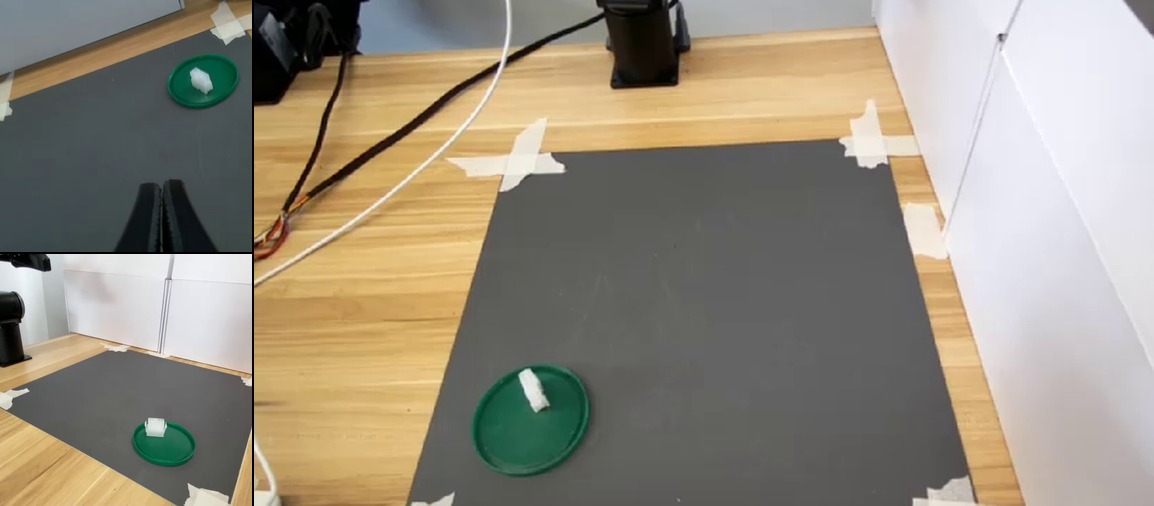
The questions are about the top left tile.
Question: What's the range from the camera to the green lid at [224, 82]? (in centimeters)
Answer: 43 centimeters or so.

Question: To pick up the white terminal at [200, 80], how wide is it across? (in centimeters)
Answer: roughly 2 centimeters

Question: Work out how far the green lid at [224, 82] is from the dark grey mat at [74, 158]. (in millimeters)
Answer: They're about 204 millimeters apart.

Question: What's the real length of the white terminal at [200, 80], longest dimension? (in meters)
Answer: About 0.03 meters.

